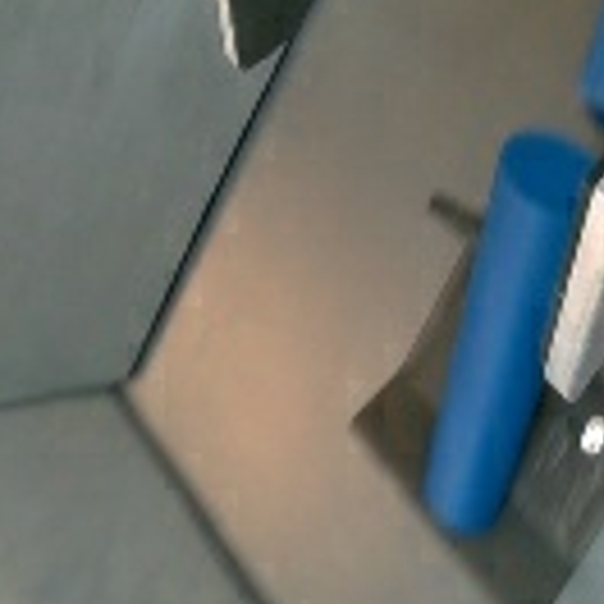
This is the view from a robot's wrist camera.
The scene depth at pixel (x=450, y=295) is 38cm.
Of pixel (x=601, y=235) and pixel (x=217, y=34), the lower depth value goes to pixel (x=601, y=235).
Pixel (x=510, y=404) is at a depth of 29cm.
Of pixel (x=514, y=203) and pixel (x=276, y=57), the one farther from the camera is pixel (x=276, y=57).
The range from the camera to pixel (x=601, y=185) is 10cm.
Pixel (x=514, y=203) lies at a distance from pixel (x=510, y=404) of about 7cm.
In the real scene, pixel (x=601, y=235) and pixel (x=276, y=57) are separated by 36cm, point to point.
